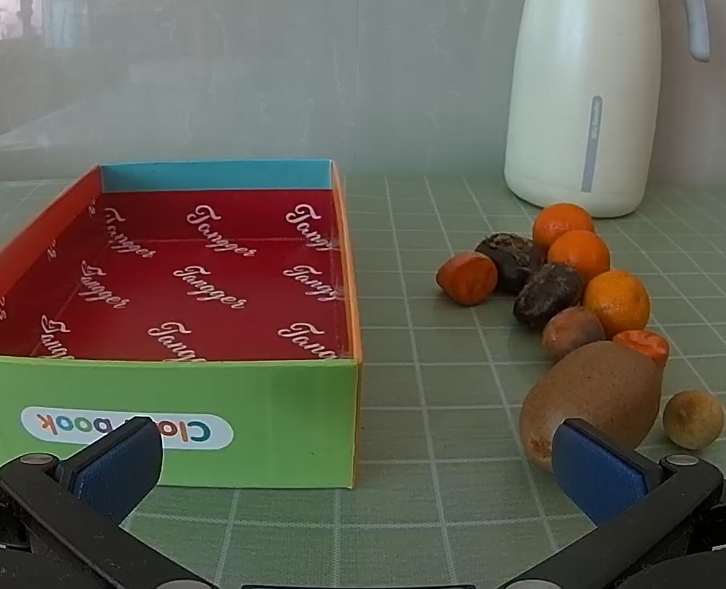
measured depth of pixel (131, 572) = 64 mm
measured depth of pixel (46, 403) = 180 mm
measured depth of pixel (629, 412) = 198 mm
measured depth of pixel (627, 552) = 68 mm
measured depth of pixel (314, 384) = 184 mm
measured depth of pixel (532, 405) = 209 mm
